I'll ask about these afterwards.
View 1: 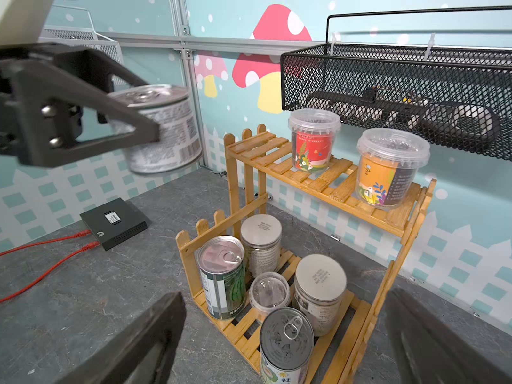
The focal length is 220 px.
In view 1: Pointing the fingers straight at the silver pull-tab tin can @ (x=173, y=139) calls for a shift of 10cm to the left and 4cm up.
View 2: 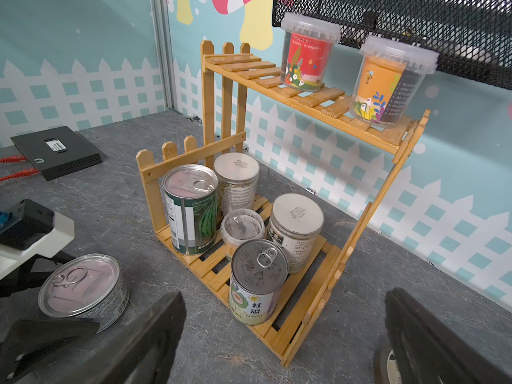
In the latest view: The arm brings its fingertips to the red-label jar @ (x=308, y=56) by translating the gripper 3cm to the right, 10cm up and 22cm forward.
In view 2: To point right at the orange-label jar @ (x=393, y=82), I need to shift 10cm to the right and 8cm up.
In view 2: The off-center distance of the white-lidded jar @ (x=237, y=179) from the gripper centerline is 8cm to the left.
